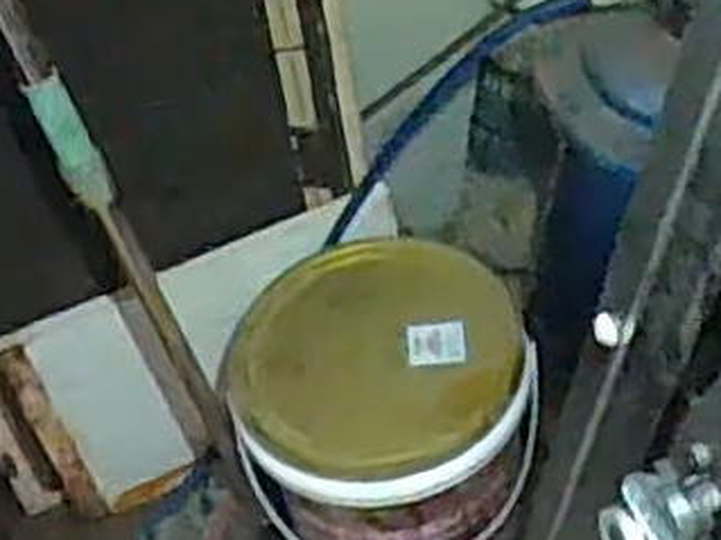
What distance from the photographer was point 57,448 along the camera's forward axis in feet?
4.423

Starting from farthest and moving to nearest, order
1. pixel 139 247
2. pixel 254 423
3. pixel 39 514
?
pixel 39 514 → pixel 254 423 → pixel 139 247

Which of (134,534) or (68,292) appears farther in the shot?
(134,534)

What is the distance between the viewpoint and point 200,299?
4.100ft

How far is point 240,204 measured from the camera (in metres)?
1.169

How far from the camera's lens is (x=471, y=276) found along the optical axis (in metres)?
1.239

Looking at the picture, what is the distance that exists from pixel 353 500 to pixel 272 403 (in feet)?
0.356

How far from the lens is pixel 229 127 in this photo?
1.122 metres

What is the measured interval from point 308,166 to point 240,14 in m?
0.202

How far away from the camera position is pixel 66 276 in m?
1.162

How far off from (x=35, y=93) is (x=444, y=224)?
70.2cm

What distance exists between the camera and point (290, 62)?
1128mm

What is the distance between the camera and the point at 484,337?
1.201 meters

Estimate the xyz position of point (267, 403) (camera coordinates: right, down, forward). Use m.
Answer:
(-0.079, 0.114, 1.163)

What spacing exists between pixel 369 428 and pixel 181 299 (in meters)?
0.225

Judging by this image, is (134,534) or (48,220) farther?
(134,534)

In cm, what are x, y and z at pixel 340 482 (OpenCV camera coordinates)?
(-1.7, 18.1, 115.2)

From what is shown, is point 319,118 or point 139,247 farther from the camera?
point 319,118

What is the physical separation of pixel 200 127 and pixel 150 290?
0.139 meters

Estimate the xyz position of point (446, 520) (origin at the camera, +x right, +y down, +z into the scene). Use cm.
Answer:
(7.7, 22.4, 120.0)

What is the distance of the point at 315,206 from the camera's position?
126.9cm

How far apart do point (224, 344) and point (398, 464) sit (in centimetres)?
21.8

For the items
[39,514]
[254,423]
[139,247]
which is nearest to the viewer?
[139,247]
